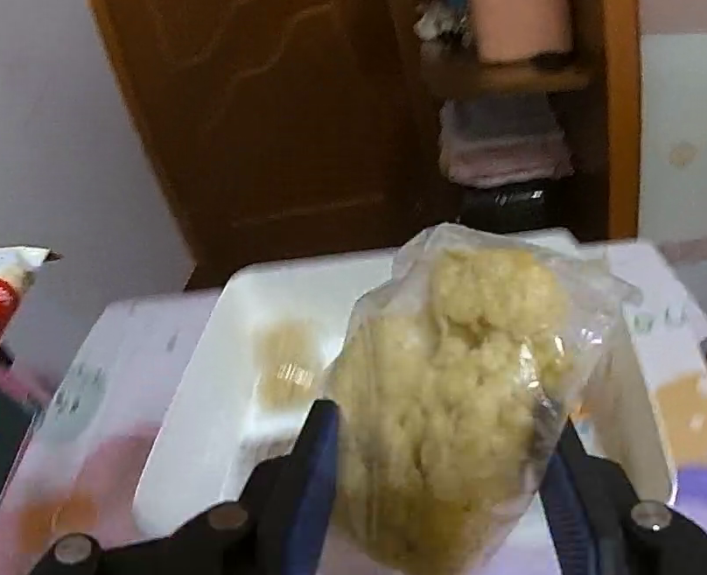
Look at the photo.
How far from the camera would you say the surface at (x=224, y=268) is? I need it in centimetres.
~188.6 cm
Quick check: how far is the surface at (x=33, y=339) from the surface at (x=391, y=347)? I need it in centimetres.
~125.4 cm
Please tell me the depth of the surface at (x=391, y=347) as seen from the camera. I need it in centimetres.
~11.6 cm
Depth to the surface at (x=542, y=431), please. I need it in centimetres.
~9.6 cm
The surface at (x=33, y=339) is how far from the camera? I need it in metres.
~1.099 m
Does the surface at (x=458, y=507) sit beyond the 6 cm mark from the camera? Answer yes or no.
Yes
